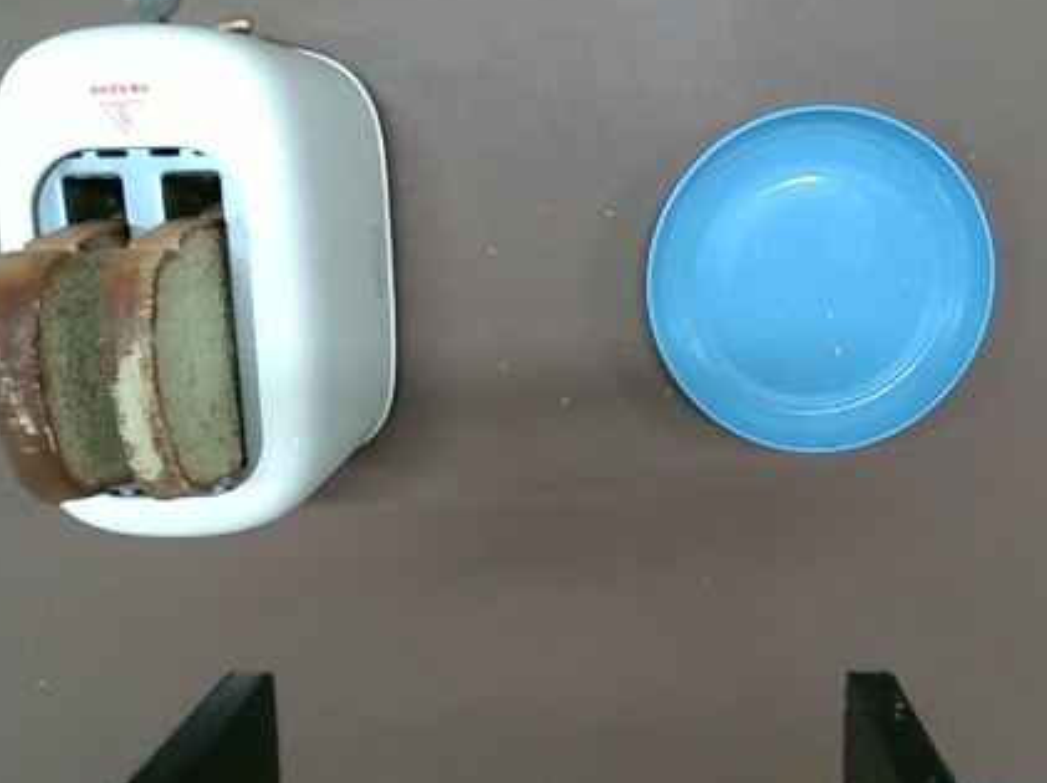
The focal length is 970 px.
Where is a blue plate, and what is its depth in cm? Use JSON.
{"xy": [819, 287], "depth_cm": 56.4}
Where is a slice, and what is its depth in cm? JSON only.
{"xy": [46, 287], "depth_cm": 35.1}
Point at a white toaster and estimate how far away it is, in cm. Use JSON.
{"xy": [150, 120], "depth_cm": 39.3}
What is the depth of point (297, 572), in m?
0.60
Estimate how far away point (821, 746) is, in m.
0.62
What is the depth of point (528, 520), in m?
0.59
